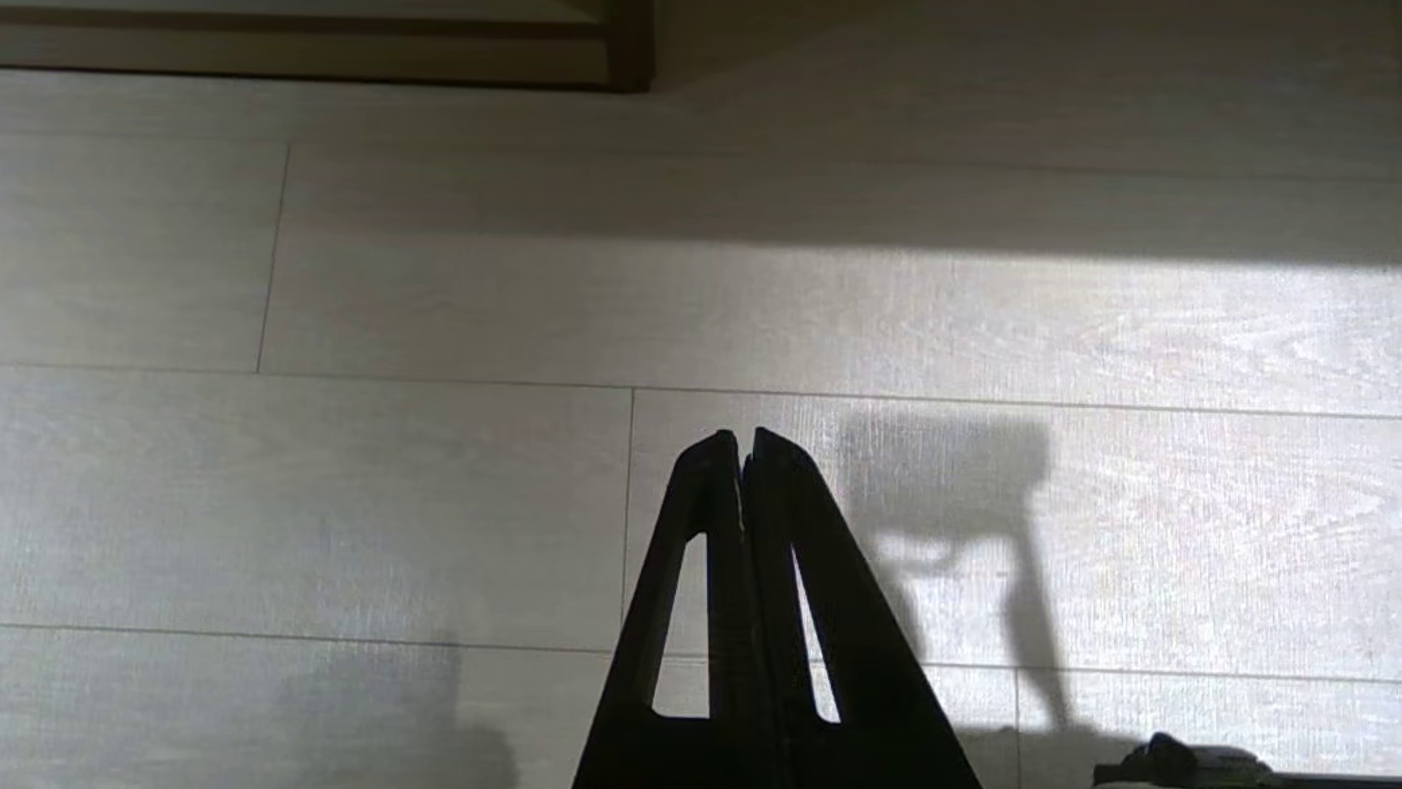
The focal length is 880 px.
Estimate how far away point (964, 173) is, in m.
0.687
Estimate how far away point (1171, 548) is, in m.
0.633
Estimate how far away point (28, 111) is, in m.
0.701
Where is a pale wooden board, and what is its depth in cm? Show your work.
Pixel: (354, 509)
Endpoints: (204, 630), (215, 375)
Size in pixels = sqrt((215 - 204)^2 + (630 - 375)^2) = 255 px
True size: about 19.0 cm
Depth = focal length * true size / size in pixels = 880 * 19.0 / 255 = 65.6 cm
